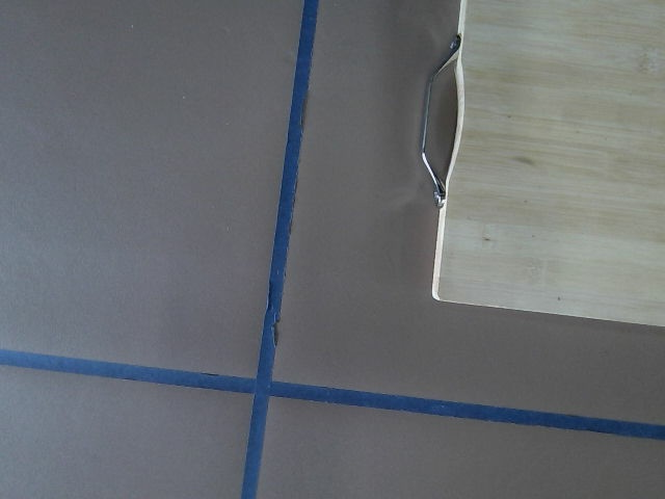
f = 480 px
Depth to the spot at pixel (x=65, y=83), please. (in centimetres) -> 33.8 centimeters
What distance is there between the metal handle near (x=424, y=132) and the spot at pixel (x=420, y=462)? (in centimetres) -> 22.9 centimeters
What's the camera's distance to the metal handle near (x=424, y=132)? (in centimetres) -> 33.6 centimeters
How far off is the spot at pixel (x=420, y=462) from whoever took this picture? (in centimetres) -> 33.1 centimeters
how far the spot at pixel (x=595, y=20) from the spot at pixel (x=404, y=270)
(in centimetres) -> 21.6 centimeters
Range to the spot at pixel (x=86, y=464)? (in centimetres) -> 32.9 centimeters
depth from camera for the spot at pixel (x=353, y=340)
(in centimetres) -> 33.3 centimeters
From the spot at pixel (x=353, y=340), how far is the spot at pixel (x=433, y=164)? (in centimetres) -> 13.5 centimeters
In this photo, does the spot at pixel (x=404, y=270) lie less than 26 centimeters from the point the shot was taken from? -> no
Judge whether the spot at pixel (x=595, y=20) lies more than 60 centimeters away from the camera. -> no
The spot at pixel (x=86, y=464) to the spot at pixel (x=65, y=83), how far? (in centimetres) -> 26.5 centimeters
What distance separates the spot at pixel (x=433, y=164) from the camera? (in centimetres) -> 33.6 centimeters
